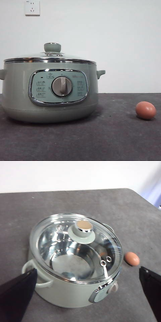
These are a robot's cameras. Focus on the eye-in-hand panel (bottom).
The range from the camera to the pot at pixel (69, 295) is 34.0 centimeters.
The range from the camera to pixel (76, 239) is 35.2 centimeters.
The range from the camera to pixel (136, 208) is 95.1 centimeters.
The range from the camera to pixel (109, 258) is 41.1 centimeters.
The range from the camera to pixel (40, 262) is 32.1 centimeters.
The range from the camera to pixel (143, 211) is 93.5 centimeters.
